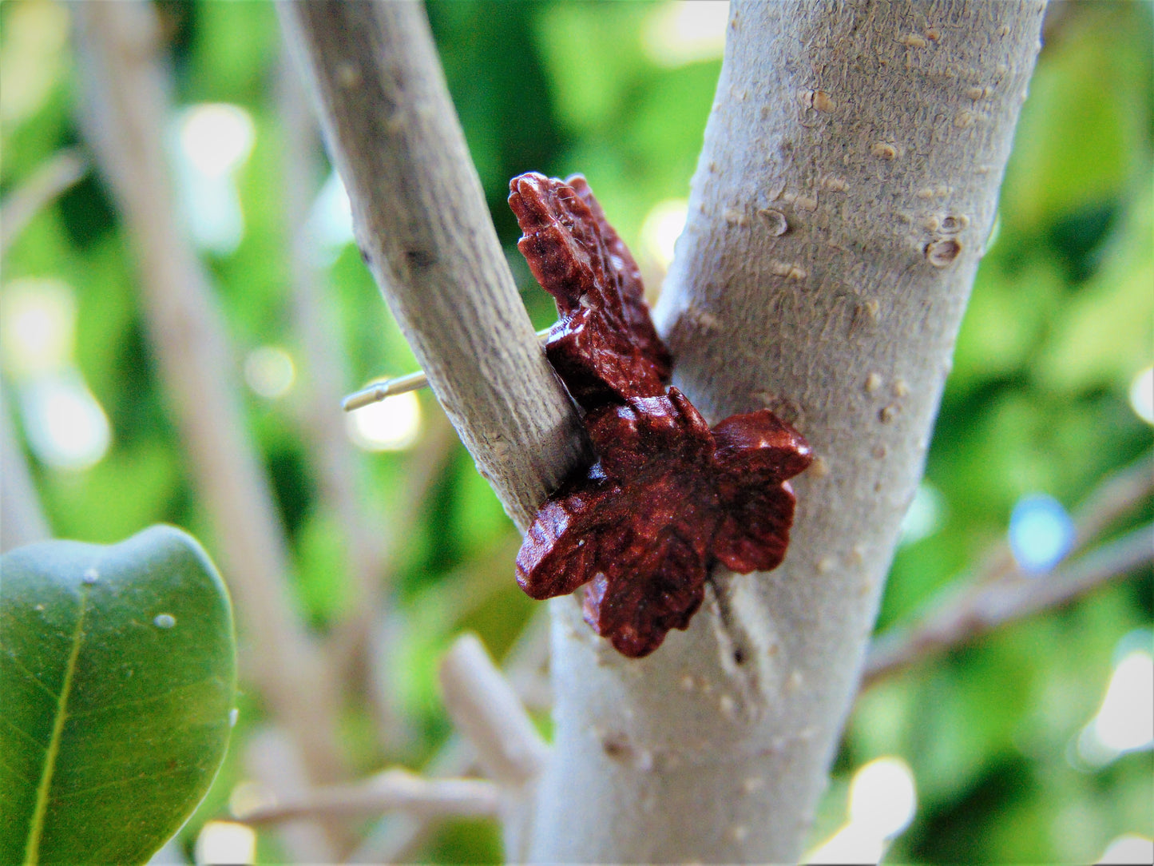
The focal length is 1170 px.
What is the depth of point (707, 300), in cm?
6.8
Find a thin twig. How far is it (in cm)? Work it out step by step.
Location: (386, 800)
Endpoints: (236, 816), (497, 793)
Size in the image = sqrt((497 - 236)**2 + (816 - 793)**2) = 262 px
True size ~ 2.2 cm
Distance from the camera = focal length * true size / size in the image = 1170 * 2.2 / 262 = 9.8 cm
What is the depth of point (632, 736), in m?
0.075
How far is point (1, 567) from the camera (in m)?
0.068
